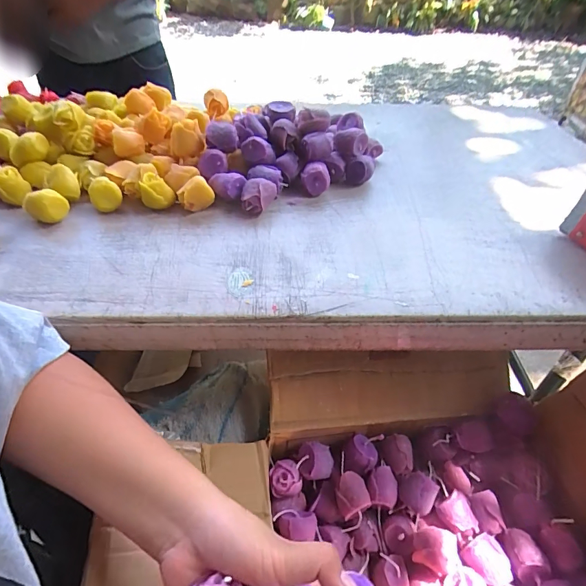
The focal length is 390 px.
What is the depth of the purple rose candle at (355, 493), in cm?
42.0
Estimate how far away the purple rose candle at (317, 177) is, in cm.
49.9
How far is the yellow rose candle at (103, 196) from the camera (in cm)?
45.5
